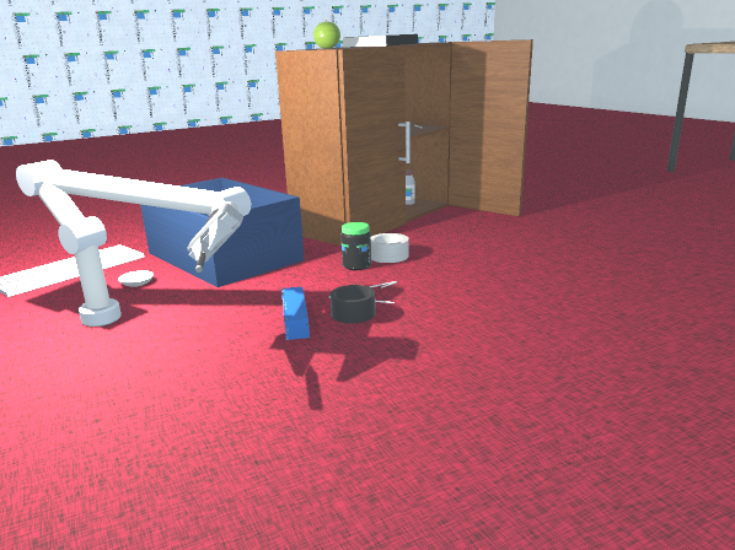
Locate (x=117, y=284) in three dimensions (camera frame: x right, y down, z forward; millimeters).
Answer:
(-618, 23, 1516)

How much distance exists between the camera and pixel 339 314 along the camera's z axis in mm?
1262

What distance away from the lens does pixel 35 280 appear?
1511 mm

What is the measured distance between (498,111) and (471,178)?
22.8cm

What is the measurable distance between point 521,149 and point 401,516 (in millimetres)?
1385

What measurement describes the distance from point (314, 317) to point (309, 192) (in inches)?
22.35

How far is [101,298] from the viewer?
1.28 m

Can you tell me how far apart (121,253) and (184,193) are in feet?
1.82

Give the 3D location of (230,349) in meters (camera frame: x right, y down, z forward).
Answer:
(-0.262, 0.142, 1.169)

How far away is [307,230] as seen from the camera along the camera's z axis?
1809 mm

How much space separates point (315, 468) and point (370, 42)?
51.24 inches

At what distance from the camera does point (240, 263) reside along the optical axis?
4.917ft

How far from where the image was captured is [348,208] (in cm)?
168.9

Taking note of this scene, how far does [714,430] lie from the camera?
0.89 m

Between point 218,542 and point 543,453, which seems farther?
point 543,453

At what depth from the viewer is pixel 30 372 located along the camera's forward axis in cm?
110.7

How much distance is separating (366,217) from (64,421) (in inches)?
39.74

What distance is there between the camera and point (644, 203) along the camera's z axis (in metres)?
2.05

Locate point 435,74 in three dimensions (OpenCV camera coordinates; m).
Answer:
(0.213, -0.630, 1.986)
